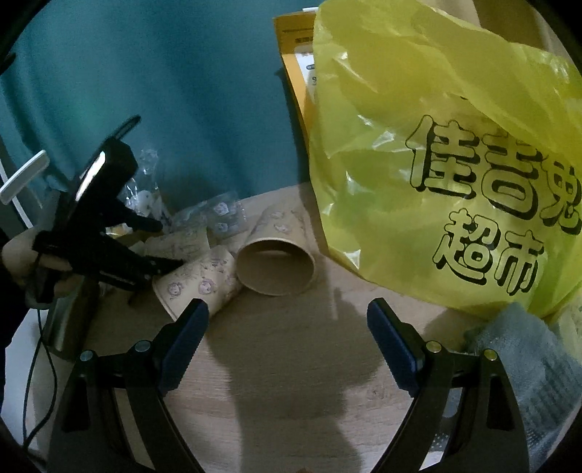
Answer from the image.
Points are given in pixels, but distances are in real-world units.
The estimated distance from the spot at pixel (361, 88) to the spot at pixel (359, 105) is 1.5 cm.
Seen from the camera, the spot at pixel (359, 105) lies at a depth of 14.2 cm.
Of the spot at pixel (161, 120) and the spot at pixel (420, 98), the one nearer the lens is the spot at pixel (420, 98).
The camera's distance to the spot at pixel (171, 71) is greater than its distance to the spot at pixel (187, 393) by 9.1 cm.
